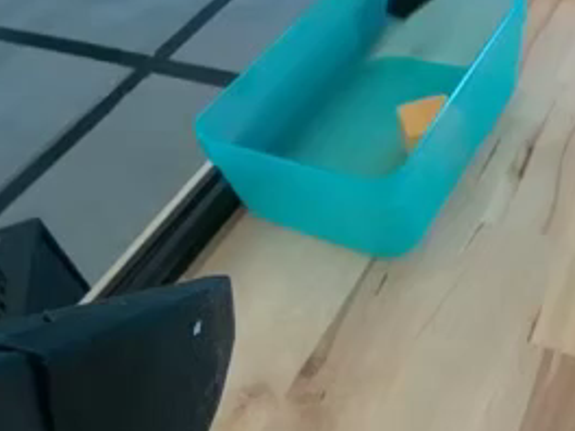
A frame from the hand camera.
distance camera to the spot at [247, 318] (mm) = 371
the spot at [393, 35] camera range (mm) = 486
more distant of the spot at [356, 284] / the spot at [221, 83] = spot at [221, 83]
